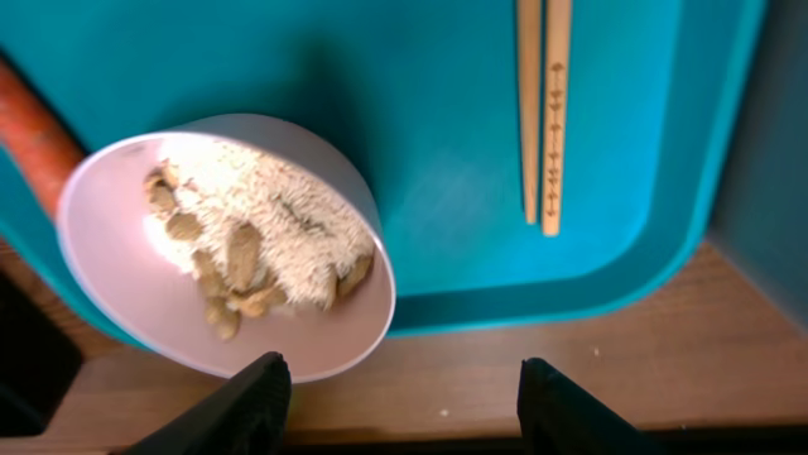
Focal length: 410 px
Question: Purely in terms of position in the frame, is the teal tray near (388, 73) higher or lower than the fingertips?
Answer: higher

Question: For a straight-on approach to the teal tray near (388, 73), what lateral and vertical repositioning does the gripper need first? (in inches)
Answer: 0.2 in left, then 2.3 in up

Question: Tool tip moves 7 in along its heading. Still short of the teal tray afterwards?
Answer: nope

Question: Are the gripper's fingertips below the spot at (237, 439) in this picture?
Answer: nope

